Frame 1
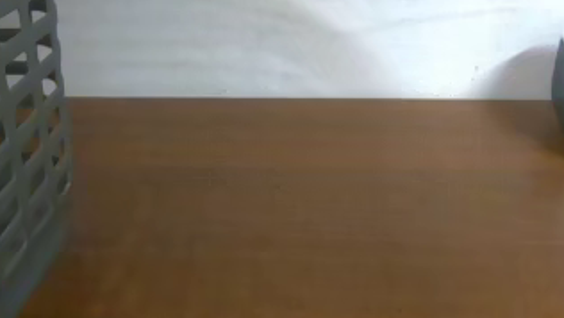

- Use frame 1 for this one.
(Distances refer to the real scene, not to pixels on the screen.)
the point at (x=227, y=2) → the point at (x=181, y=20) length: 5.4 centimeters
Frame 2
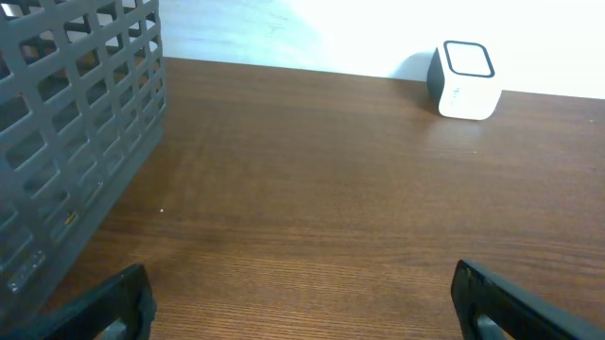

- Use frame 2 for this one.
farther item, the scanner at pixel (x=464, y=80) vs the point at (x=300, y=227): the scanner at pixel (x=464, y=80)
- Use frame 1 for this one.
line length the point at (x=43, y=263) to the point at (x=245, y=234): 13.5 centimeters
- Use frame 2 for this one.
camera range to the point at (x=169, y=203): 31.0 centimeters
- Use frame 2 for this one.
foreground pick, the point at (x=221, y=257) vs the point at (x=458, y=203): the point at (x=221, y=257)
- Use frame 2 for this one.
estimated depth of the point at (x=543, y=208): 35.1 centimeters
